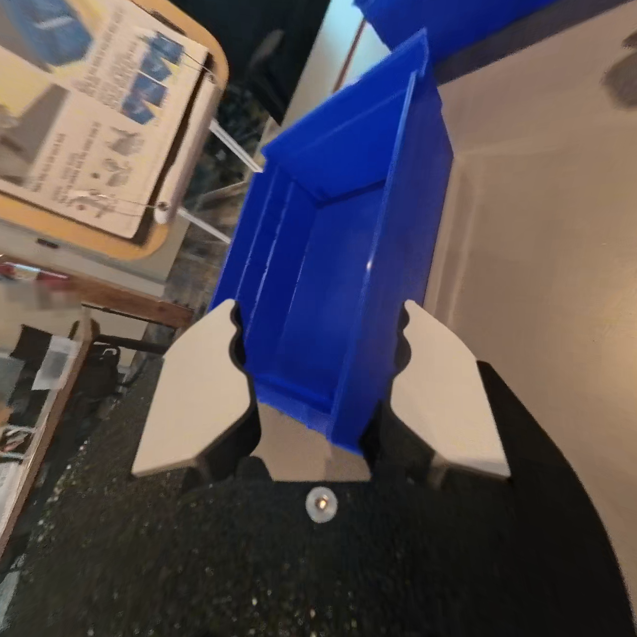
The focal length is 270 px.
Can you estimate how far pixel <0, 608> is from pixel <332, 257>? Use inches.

239 inches.

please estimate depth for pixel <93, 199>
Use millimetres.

315 millimetres.

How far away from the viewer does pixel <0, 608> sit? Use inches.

129 inches.

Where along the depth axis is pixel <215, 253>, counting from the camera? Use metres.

2.53 metres.

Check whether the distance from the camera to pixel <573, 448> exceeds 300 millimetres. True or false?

False.

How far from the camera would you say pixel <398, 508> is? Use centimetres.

5 centimetres.

